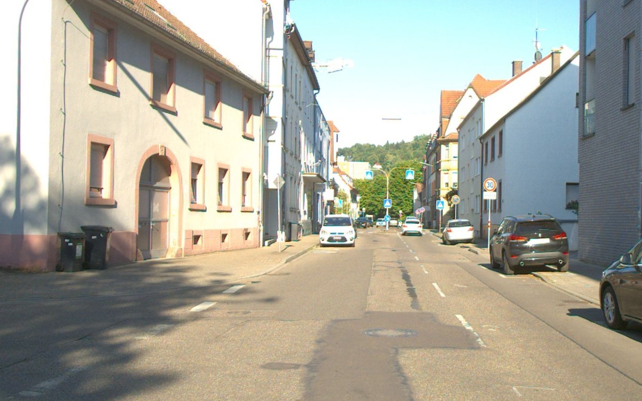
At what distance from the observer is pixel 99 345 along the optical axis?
9105 mm

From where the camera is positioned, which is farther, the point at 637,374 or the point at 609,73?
the point at 609,73

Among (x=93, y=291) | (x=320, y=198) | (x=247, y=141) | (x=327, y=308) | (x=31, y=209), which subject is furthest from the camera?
(x=320, y=198)

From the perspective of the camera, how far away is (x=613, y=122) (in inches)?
879

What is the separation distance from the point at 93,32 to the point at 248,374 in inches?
586

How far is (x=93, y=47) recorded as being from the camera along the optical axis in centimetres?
2005

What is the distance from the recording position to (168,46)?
24.4 metres

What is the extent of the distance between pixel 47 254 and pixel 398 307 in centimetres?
939

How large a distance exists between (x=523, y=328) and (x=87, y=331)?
614 cm

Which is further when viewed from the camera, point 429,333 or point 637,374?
point 429,333

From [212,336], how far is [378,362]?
8.62ft

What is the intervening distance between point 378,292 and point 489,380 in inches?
324

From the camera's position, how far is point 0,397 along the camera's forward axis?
21.1 feet

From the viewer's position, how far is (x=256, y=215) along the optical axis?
108 feet

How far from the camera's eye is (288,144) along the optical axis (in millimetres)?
43063

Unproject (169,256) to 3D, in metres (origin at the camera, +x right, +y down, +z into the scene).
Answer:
(-5.00, 1.78, 25.07)

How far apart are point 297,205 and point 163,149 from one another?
80.2ft

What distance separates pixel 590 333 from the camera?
1021cm

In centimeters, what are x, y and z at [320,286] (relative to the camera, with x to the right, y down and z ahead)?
(-1, 183, 1667)

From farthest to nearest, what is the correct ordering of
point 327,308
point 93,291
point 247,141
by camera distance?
1. point 247,141
2. point 93,291
3. point 327,308

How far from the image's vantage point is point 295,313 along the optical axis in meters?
12.1

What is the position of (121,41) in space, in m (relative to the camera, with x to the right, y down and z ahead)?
(-5.58, -4.25, 21.43)

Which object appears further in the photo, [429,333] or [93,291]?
[93,291]
